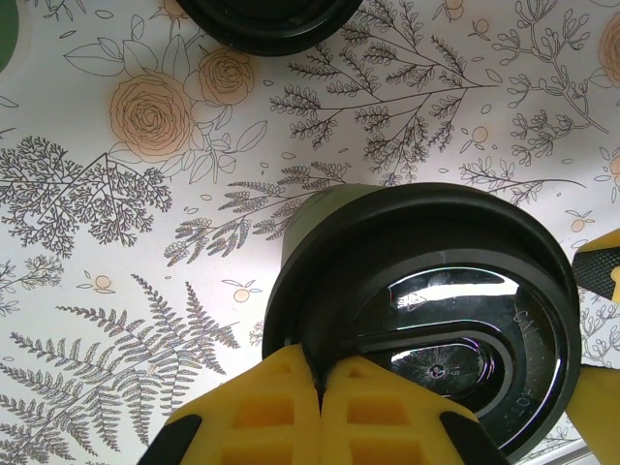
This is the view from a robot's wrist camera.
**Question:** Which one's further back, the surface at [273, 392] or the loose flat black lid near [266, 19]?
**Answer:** The loose flat black lid near [266, 19]

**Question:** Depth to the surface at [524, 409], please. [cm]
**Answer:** Approximately 10 cm

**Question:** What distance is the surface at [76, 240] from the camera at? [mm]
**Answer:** Approximately 193 mm

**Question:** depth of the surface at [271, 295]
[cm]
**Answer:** Approximately 10 cm

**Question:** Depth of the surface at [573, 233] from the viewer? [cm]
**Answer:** Approximately 23 cm

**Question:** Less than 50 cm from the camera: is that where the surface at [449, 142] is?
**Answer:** Yes

